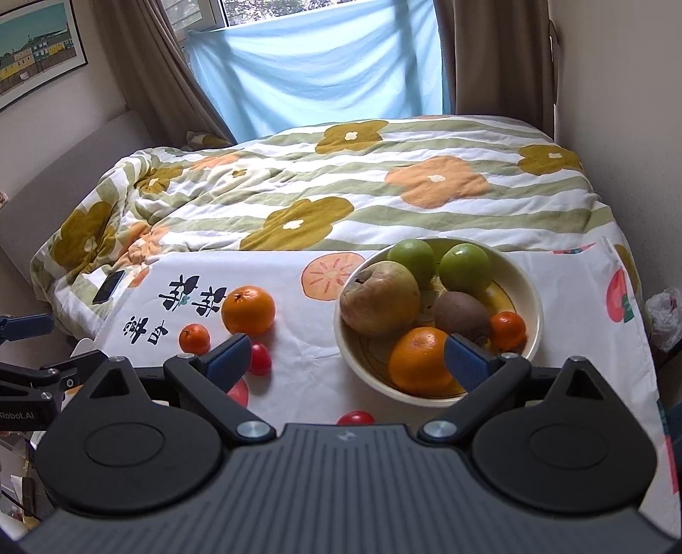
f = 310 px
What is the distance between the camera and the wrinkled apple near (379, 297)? Approx. 10.3 inches
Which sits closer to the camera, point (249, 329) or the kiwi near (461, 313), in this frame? The kiwi near (461, 313)
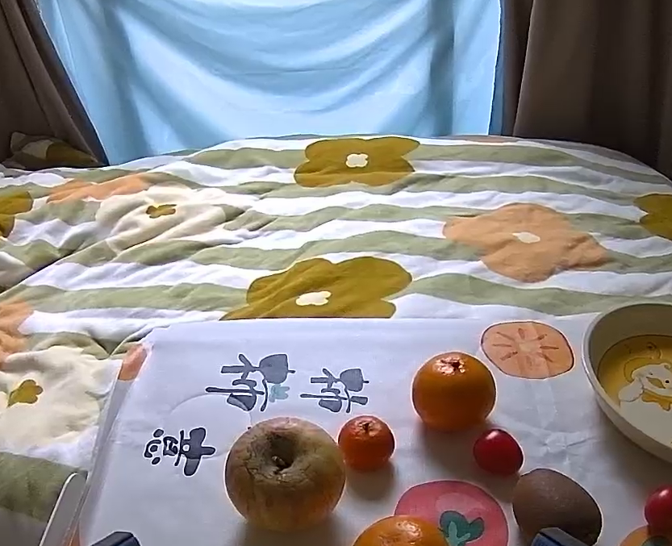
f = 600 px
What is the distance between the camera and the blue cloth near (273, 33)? Approx. 64.3 inches
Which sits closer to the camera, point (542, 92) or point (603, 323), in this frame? Point (603, 323)
